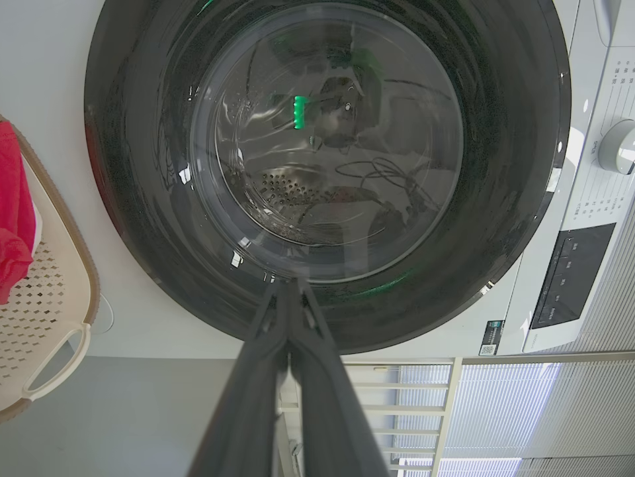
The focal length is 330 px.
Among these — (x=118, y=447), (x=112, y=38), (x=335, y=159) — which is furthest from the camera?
(x=118, y=447)

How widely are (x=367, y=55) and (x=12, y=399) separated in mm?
480

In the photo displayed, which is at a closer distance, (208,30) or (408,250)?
(208,30)

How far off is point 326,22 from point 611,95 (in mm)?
275

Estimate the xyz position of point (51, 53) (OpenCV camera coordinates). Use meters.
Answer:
(-0.256, -0.178, 0.281)

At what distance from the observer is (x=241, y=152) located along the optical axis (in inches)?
13.57

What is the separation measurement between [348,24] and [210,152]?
0.607ft

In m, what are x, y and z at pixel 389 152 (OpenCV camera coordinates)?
(0.075, -0.089, 0.338)

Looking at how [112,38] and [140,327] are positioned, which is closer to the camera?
[112,38]

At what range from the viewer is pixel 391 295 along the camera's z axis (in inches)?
14.93

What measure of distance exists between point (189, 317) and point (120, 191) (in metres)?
0.199

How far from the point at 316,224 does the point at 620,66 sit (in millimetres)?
323

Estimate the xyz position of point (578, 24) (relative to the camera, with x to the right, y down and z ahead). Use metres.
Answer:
(0.225, -0.184, 0.273)

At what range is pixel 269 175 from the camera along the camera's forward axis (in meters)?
0.356

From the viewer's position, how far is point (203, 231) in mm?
354

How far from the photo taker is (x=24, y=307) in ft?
1.239

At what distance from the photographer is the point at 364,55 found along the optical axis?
30.2 cm

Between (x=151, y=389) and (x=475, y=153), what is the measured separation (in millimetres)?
821

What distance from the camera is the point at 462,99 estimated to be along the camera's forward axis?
298 mm

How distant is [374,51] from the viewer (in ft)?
0.978

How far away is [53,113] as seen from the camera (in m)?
0.309

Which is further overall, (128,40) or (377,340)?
(377,340)

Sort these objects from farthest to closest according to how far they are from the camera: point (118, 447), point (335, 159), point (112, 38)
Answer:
point (118, 447) → point (335, 159) → point (112, 38)
